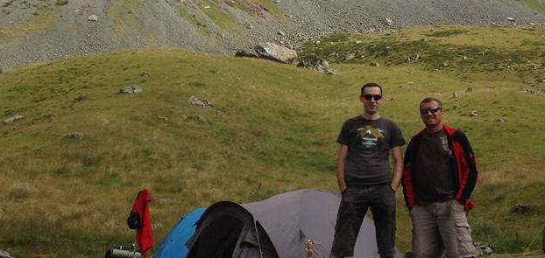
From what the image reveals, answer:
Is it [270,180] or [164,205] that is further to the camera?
[270,180]

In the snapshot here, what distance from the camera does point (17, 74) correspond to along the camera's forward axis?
63058mm

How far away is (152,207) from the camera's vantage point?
27.6 metres

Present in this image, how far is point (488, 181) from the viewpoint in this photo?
100.0ft

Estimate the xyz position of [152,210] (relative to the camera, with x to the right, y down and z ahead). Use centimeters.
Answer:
(-569, 384, 2717)

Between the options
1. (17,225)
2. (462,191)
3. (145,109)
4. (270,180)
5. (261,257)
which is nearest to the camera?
(462,191)

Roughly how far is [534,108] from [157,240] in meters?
36.4

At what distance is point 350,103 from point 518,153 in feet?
68.6

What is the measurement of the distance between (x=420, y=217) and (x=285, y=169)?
28922 mm

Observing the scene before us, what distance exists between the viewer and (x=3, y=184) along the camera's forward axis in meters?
27.9

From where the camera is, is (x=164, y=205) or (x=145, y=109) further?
(x=145, y=109)

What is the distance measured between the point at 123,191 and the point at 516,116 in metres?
31.5

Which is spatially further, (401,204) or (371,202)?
(401,204)

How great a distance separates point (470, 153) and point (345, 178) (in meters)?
2.07

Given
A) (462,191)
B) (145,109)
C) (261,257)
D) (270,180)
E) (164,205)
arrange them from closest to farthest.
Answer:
1. (462,191)
2. (261,257)
3. (164,205)
4. (270,180)
5. (145,109)

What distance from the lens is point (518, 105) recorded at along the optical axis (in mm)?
49018

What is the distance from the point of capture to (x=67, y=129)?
38167 mm

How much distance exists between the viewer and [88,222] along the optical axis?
24.2 metres

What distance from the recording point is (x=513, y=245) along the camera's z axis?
21039 millimetres

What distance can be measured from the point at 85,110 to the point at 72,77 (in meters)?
17.2

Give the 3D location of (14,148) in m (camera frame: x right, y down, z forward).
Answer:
(-15.84, 1.18, 35.30)

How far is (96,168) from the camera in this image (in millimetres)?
32974

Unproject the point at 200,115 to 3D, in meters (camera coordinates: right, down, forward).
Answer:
(-5.59, -1.08, 44.45)
